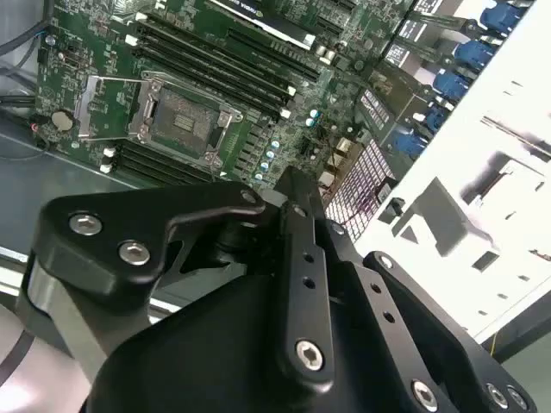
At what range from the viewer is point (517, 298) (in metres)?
0.485

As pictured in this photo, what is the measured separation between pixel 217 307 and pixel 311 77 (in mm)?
282

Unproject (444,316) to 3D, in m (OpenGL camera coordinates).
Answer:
(0.050, -0.032, -0.100)

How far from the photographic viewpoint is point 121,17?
29.6 centimetres

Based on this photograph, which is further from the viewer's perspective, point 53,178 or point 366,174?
point 53,178

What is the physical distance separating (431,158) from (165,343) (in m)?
0.180

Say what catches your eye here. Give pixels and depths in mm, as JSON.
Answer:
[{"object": "empty socket", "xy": [182, 121], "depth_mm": 341}]

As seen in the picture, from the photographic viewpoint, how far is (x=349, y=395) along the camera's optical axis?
6.7cm

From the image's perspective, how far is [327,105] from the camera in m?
0.332

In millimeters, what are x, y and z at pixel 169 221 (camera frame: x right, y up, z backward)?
(-26, -4, -85)

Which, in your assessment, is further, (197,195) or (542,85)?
(542,85)

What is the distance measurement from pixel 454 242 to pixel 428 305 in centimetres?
18.2

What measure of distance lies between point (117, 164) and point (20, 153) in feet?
0.305

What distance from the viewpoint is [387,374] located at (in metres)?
0.069

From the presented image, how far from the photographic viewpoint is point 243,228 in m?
0.112

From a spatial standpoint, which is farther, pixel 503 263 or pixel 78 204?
pixel 503 263

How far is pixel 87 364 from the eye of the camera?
65 millimetres

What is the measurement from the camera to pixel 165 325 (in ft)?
0.213
